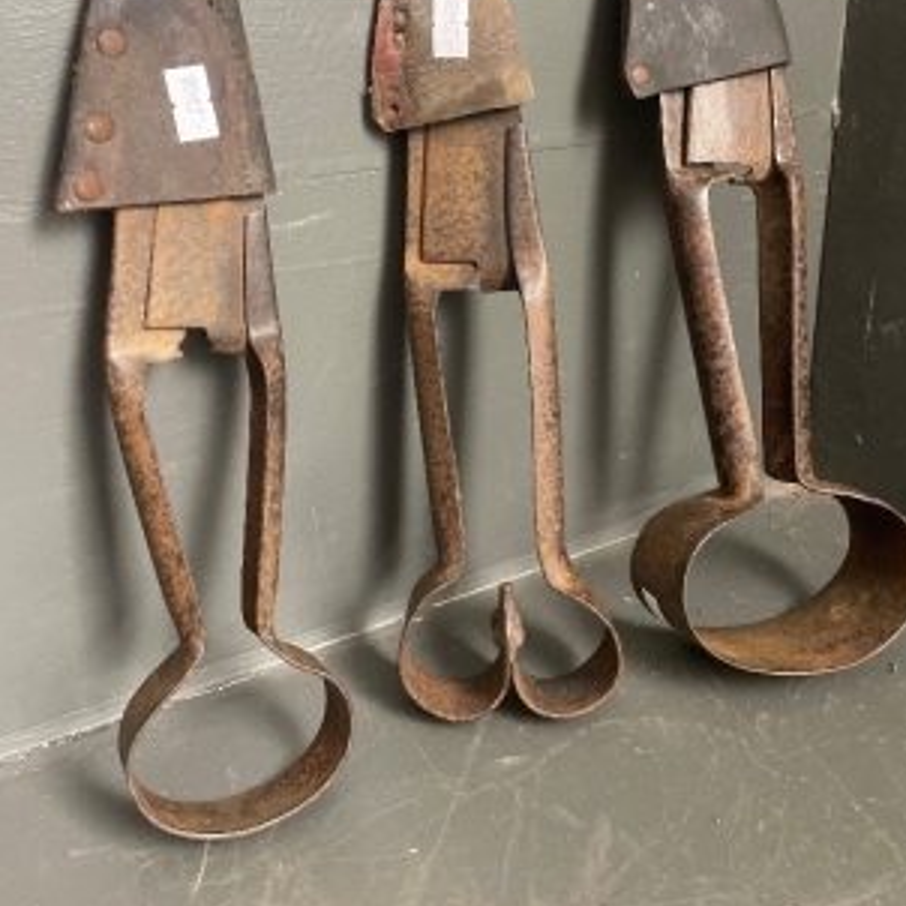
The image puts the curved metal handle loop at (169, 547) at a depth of 68.5 centimeters.
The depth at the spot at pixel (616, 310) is 82.6 centimeters.
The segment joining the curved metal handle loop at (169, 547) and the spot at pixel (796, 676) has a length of 25.0 centimeters.
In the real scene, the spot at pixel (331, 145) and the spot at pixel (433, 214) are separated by 4.4 centimeters, point to point.
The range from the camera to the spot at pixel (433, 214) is 73.7 centimeters.
